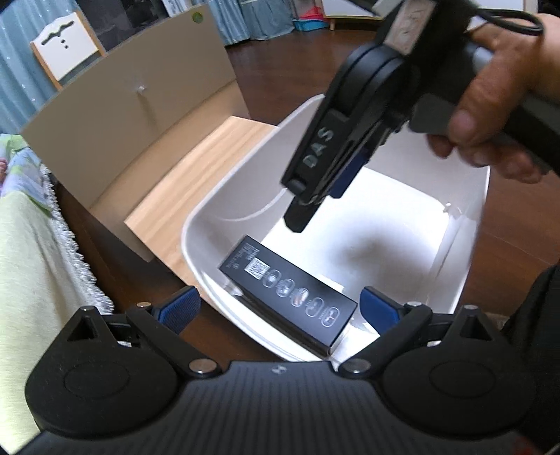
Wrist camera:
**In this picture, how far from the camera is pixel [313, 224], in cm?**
about 33.8 centimetres

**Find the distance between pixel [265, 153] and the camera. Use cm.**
about 28.5 centimetres

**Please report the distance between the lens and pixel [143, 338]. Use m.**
about 0.071 metres

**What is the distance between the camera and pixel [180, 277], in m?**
about 0.332 metres

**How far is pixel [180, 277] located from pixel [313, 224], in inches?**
about 7.6 inches

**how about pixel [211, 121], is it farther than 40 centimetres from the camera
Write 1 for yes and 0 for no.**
1

